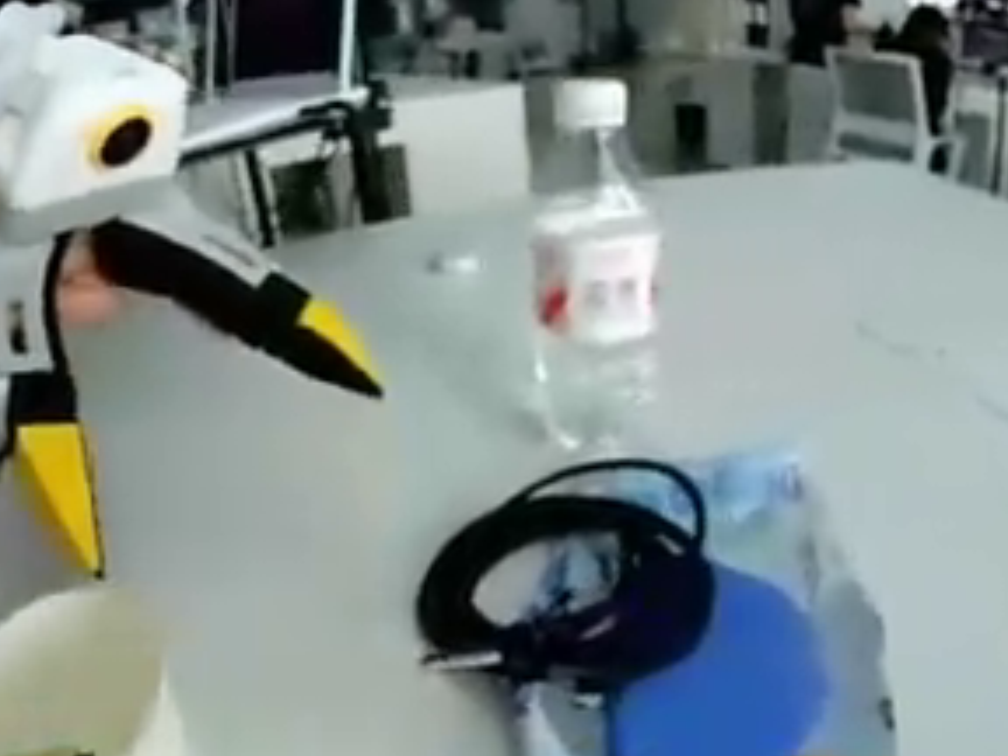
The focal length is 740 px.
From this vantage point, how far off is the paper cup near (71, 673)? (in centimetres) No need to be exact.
17
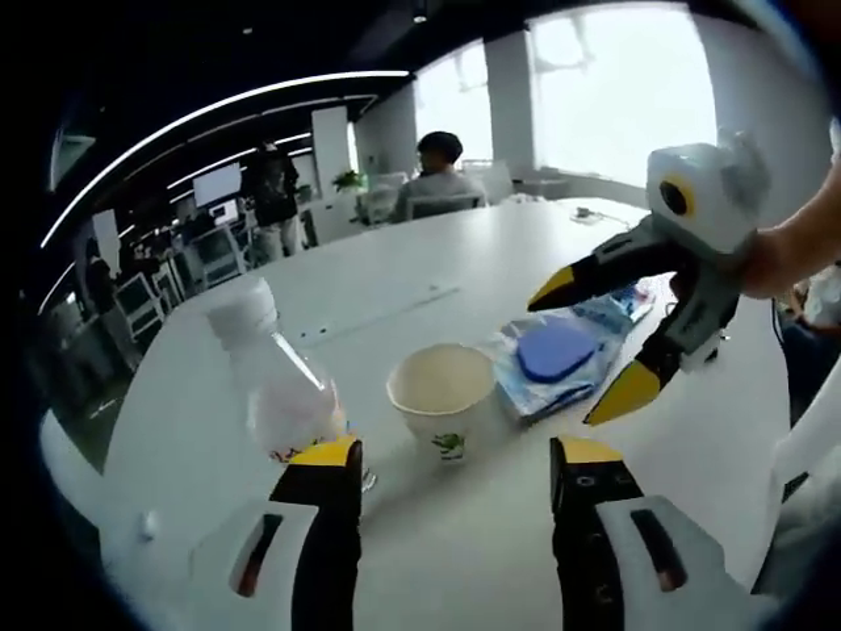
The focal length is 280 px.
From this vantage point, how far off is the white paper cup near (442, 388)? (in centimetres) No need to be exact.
21
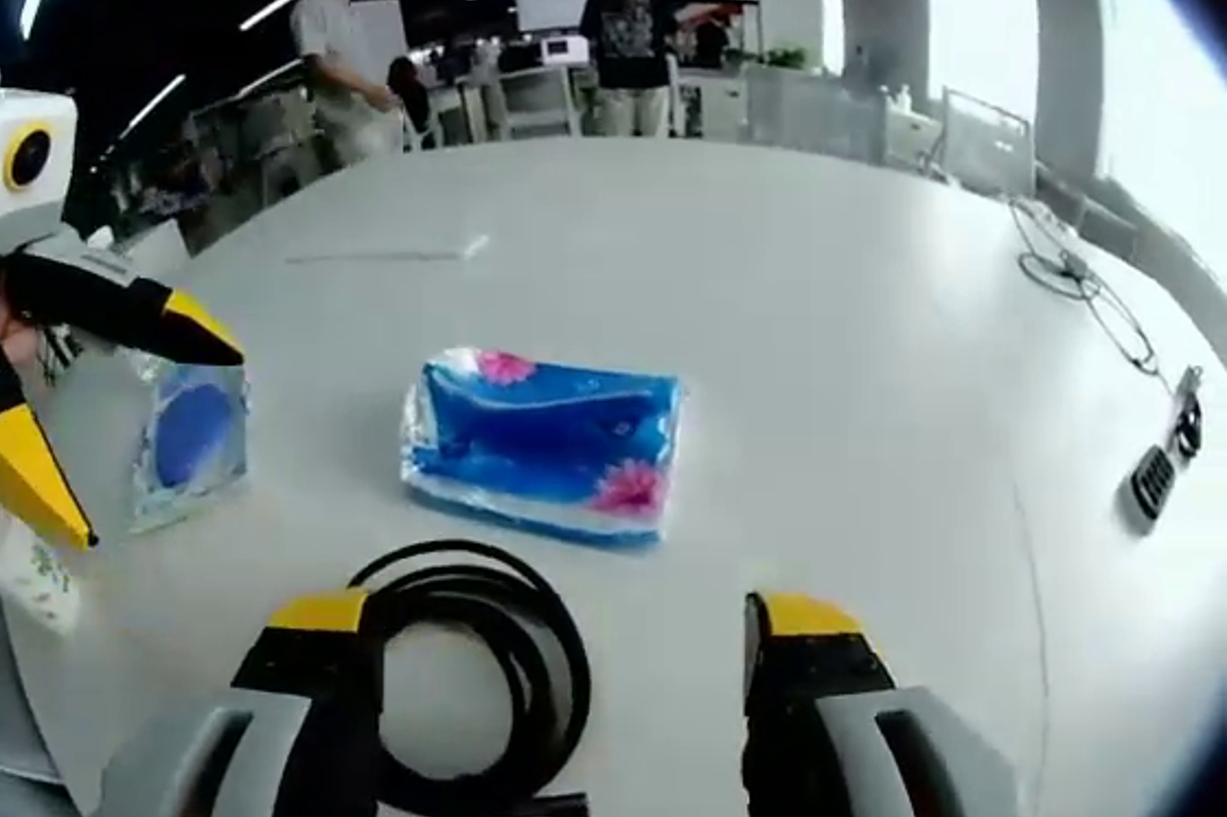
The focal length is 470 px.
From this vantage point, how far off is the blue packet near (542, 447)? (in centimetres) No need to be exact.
23
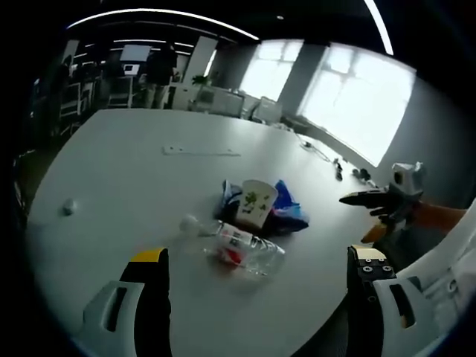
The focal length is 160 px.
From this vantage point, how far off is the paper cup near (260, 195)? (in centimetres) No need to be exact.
29
